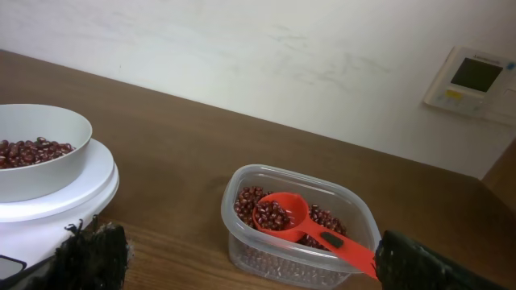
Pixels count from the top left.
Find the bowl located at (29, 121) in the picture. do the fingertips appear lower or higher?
Lower
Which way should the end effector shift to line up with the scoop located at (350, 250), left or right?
Right
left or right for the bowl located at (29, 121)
Left
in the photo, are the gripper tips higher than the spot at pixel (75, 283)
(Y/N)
Y
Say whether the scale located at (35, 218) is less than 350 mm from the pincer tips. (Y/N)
Y
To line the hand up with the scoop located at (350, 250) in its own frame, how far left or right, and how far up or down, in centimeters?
Right: 8.0 cm, down: 10.3 cm
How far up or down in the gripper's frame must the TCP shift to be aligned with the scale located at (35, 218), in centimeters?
Down: 8.7 cm
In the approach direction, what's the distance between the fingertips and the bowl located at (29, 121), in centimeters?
20.1 cm
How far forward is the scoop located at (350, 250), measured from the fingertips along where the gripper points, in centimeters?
9.2 cm
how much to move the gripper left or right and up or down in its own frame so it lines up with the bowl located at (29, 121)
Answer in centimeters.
Left: 25.5 cm, down: 2.6 cm
